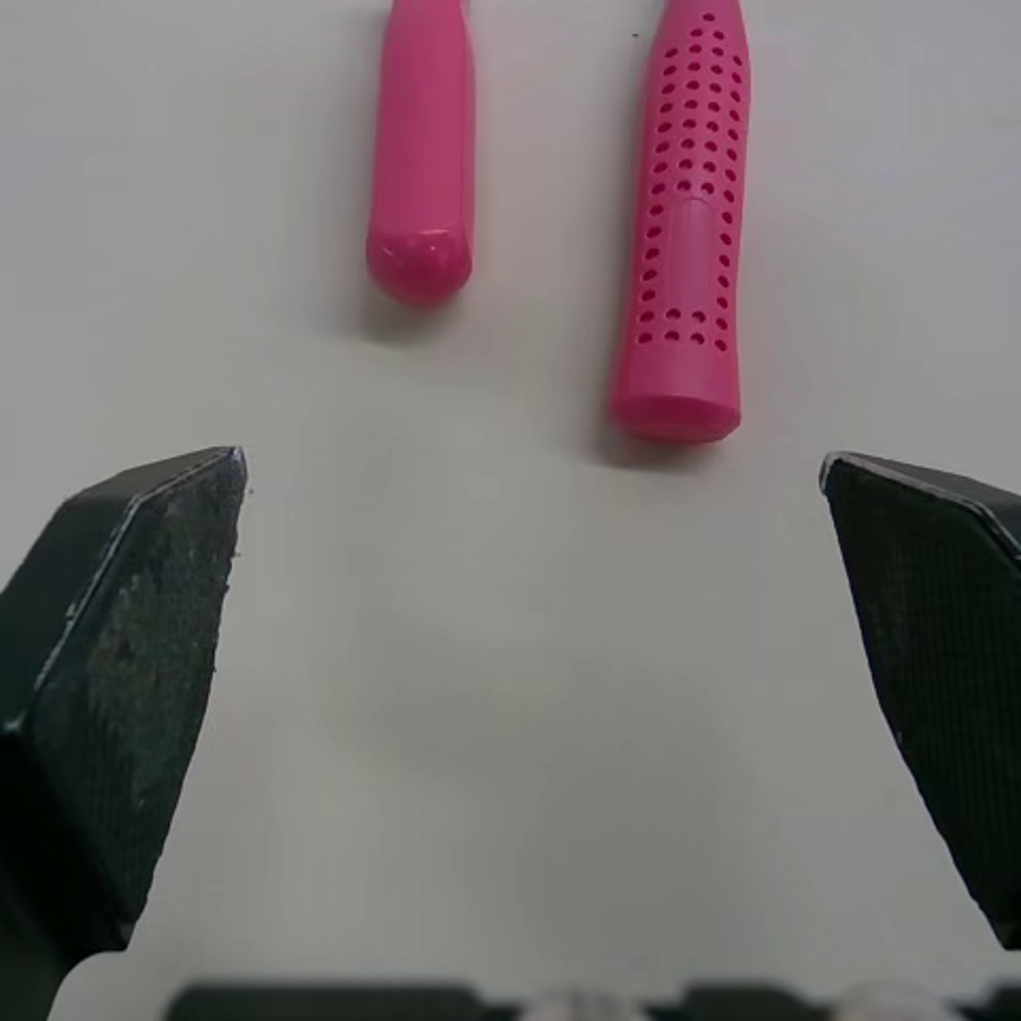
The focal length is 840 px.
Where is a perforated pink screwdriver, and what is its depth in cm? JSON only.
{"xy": [675, 383], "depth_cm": 14.6}
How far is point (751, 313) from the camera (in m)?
0.16
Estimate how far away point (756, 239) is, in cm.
16.5
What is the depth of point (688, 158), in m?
0.16
